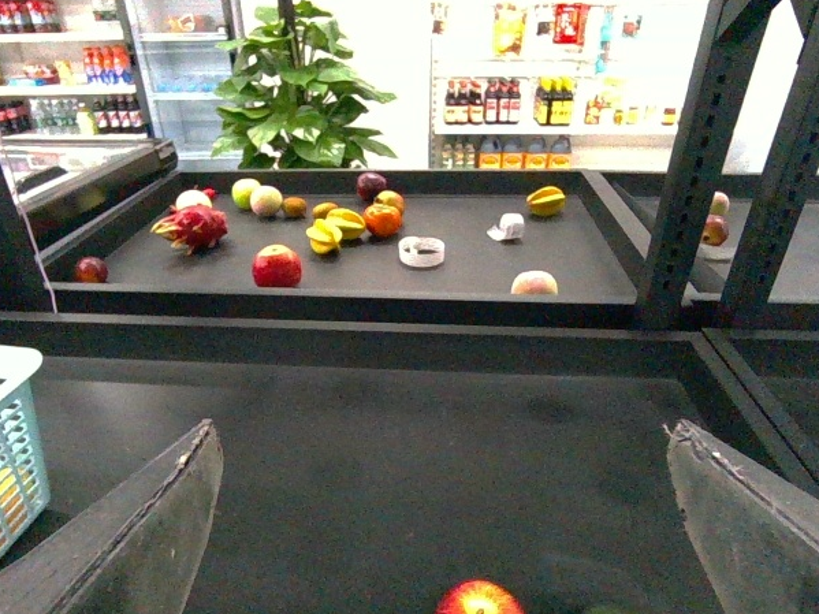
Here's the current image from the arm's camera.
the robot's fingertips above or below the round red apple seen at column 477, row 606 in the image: Above.
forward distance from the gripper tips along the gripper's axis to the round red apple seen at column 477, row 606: 185 mm.
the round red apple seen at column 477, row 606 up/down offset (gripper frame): Down by 359 mm.
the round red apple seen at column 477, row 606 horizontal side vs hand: Right.
